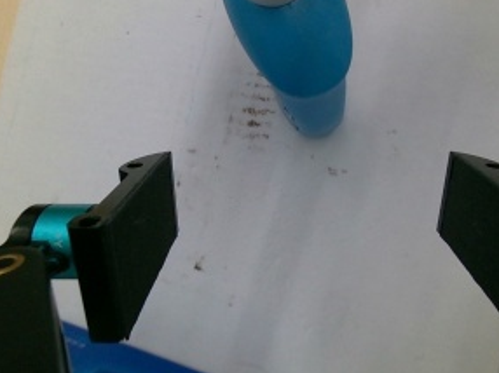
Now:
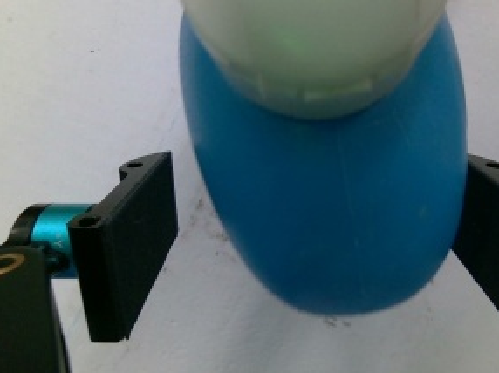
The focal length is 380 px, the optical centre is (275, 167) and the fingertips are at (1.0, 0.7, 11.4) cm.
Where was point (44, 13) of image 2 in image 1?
[85, 12]
